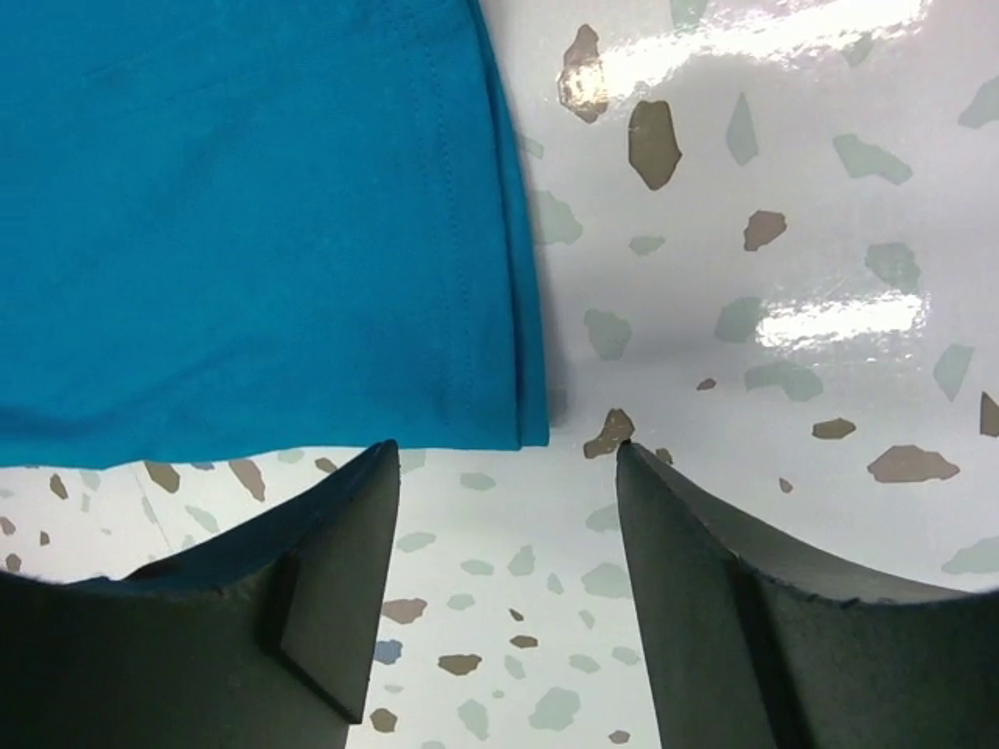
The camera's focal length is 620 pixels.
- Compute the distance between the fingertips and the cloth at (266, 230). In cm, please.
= 10
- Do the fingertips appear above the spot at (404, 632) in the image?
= yes
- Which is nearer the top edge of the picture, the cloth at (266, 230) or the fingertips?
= the cloth at (266, 230)
